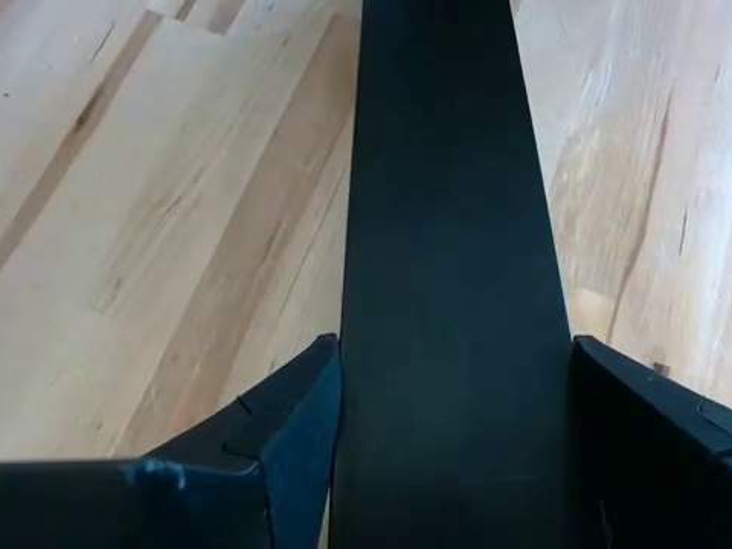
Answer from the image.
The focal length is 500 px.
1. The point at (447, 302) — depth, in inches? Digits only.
3.9
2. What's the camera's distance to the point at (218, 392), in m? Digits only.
0.206
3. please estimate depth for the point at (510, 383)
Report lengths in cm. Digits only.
9.1
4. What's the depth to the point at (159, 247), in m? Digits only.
0.222
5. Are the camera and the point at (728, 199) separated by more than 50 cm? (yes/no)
No
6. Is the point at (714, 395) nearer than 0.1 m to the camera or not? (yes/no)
No
